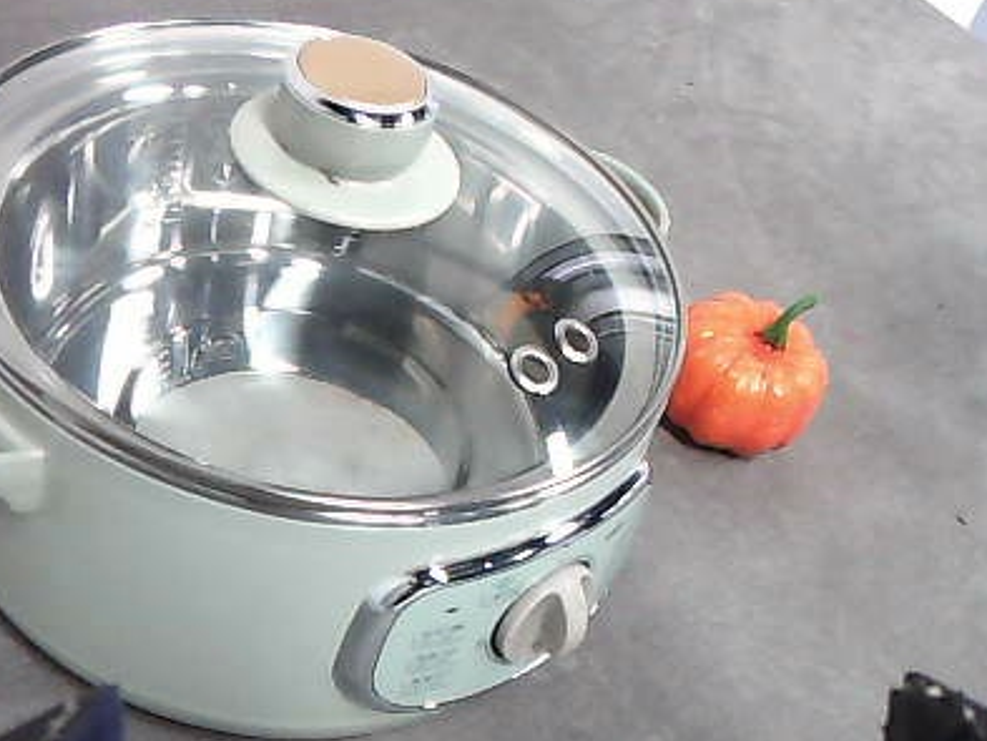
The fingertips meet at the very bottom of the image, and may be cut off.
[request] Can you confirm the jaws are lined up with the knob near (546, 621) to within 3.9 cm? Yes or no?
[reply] no
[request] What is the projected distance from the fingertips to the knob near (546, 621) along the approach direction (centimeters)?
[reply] 20.2
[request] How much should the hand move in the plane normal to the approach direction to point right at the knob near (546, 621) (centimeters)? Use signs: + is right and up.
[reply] 1.1, -9.2
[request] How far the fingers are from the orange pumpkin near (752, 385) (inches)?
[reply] 16.4
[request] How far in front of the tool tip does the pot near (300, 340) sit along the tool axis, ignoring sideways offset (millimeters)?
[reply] 370
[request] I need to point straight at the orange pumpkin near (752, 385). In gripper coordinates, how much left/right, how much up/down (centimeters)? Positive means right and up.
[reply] 11.2, -6.9
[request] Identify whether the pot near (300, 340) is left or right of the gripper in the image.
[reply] left
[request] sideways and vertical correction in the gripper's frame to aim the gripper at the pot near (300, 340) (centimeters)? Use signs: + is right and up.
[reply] -9.1, -4.2
